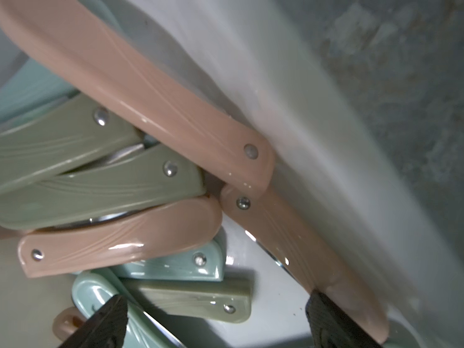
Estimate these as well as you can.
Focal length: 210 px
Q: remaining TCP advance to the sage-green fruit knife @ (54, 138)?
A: 1.6 cm
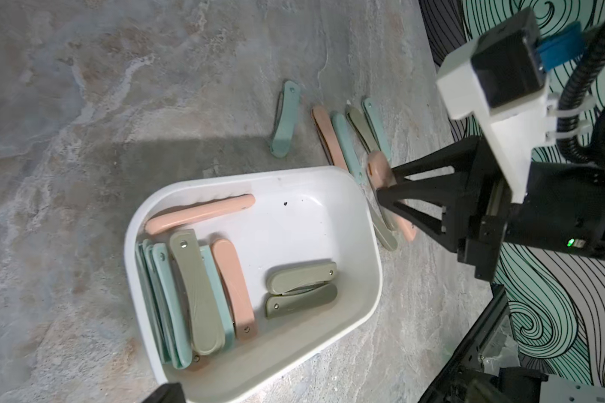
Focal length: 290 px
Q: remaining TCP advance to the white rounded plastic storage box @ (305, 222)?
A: 26.2 cm
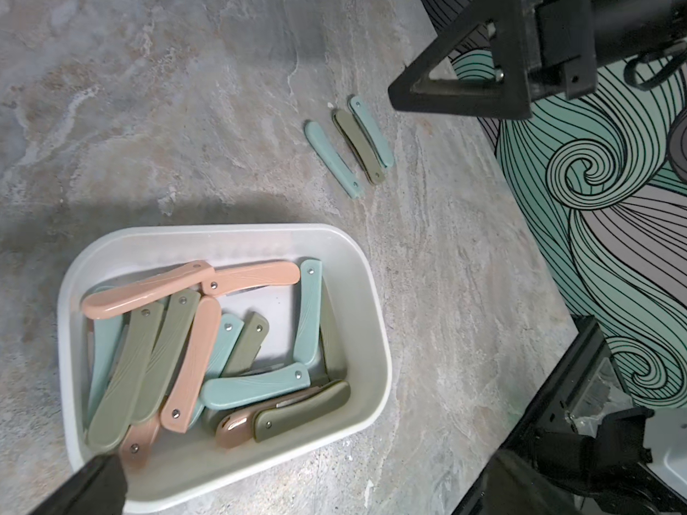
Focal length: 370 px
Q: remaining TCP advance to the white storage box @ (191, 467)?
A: 10.3 cm
